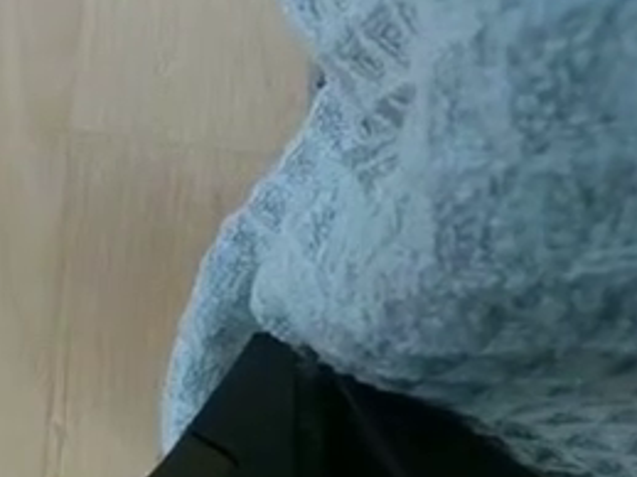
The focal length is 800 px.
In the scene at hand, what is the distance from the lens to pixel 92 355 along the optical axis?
12.9 centimetres

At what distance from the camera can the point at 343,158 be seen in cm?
10.0

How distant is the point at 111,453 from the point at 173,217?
0.138 ft

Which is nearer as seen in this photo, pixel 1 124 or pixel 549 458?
pixel 549 458

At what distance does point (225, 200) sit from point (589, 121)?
0.192 ft

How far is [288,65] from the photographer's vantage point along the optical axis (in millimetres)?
119

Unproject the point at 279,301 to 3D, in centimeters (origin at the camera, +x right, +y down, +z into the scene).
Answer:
(-0.5, 0.8, 10.1)

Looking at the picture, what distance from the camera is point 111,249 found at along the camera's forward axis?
0.13 m

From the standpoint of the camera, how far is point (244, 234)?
11.2 centimetres

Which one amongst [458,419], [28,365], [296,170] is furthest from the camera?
[28,365]

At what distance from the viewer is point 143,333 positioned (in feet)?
0.42

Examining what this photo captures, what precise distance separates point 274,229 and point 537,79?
4.0 cm

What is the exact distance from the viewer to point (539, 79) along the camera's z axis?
82 millimetres

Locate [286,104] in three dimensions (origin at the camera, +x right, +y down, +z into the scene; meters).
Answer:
(-0.005, -0.020, 0.119)

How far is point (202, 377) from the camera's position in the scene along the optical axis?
0.370 feet

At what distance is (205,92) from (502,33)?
2.04 inches

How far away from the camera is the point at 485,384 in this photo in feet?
0.29

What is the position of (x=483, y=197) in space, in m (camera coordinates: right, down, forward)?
(0.017, -0.004, 0.084)

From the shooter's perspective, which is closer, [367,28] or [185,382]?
[367,28]

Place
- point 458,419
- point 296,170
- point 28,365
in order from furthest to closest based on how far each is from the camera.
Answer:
point 28,365 > point 296,170 > point 458,419

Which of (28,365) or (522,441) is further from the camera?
(28,365)
